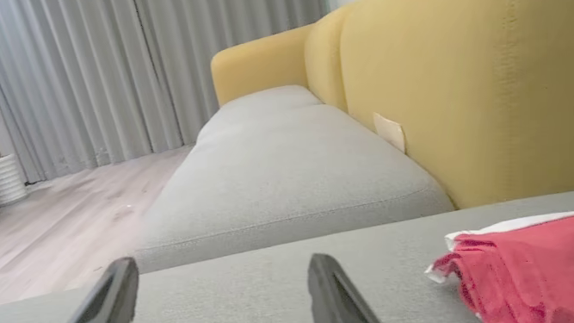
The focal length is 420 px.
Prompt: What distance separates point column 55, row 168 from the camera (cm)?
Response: 389.9 cm

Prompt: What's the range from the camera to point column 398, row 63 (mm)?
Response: 962 mm

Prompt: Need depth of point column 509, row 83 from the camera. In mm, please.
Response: 599 mm

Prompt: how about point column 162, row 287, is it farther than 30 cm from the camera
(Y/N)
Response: Y

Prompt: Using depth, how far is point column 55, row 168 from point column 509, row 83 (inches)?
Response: 163.7 in

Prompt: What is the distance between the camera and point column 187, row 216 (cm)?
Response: 72.7 cm

